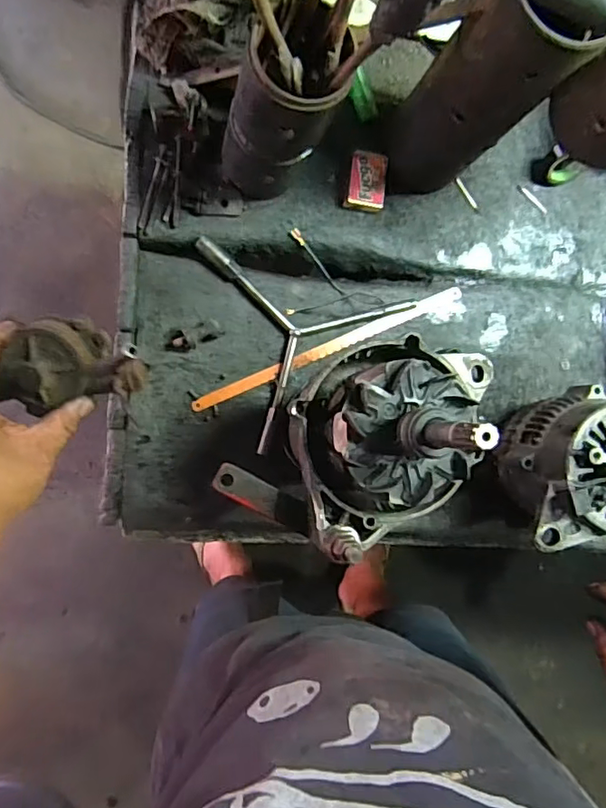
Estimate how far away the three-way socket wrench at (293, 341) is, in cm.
57.0
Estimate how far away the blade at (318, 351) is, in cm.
58.0
